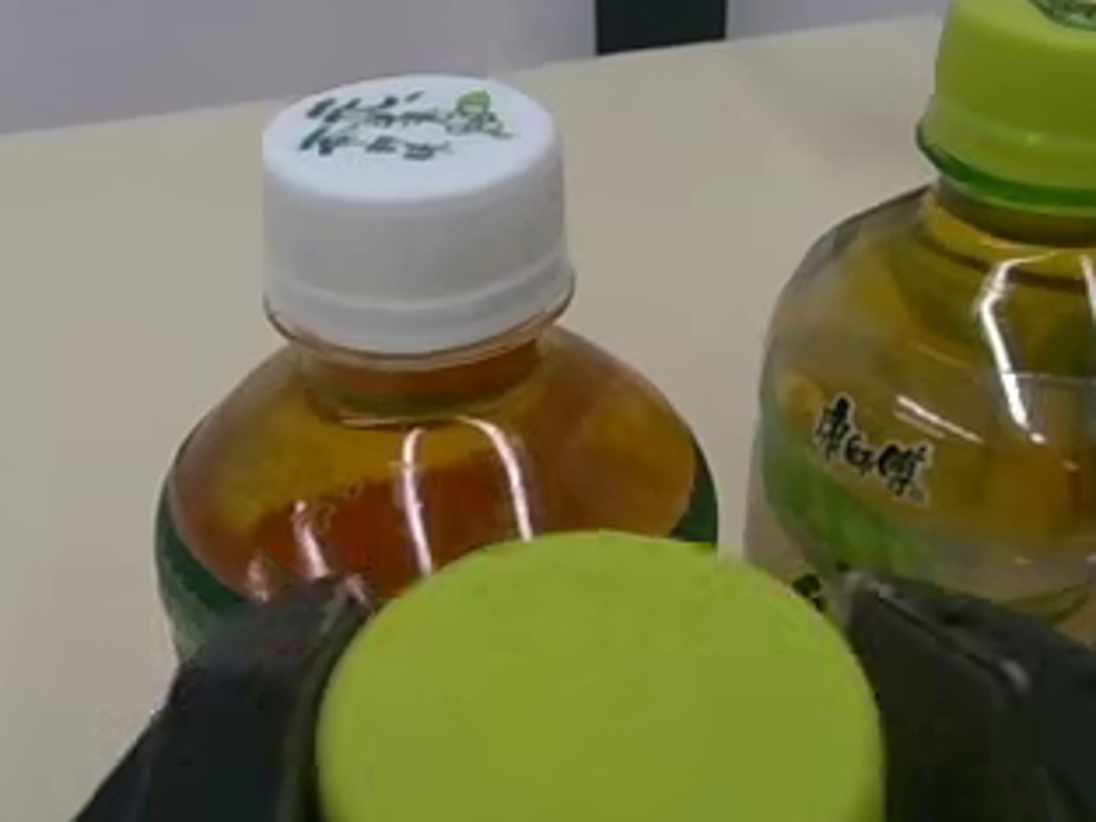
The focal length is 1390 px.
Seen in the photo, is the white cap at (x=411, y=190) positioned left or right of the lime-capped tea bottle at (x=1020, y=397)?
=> left
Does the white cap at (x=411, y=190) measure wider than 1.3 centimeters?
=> Yes.
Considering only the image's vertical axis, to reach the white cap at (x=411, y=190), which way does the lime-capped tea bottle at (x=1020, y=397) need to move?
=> up
